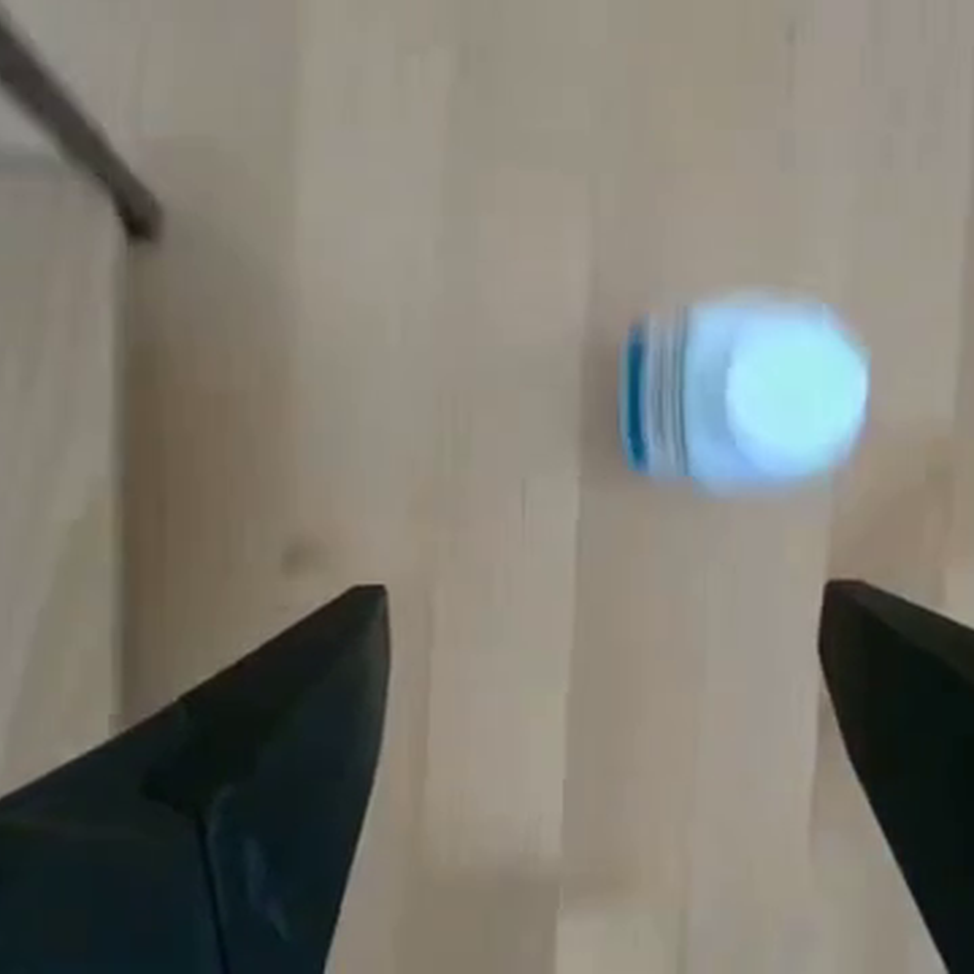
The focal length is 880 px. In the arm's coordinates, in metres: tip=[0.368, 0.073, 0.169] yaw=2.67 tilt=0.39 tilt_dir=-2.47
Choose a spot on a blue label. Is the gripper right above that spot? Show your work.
Blue label: at (753, 393)
Going straight down, the gripper lands at: (460, 540)
Offset right in the image ≈ 0.063 m
Offset up in the image ≈ 0.041 m
Image right, in the arm's axes = (cos(yaw), sin(yaw)) = (cos(2.67), sin(2.67)) = (-0.891, 0.454)
Image up, in the arm's axes = (-sin(yaw), cos(yaw)) = (-0.454, -0.891)
Move = offset right × image right + offset up × image up = 0.063 × (-0.891, 0.454) + 0.041 × (-0.454, -0.891) = (-0.075, -0.008) m
Goal = tip + move = (0.368, 0.073) + (-0.075, -0.008) = (0.293, 0.065) m
Length of the move = √((-0.075)² + (-0.008)²) = 0.075 m
Lined up (within 0.02 m)? 0.075 ≥ 0.02, so no
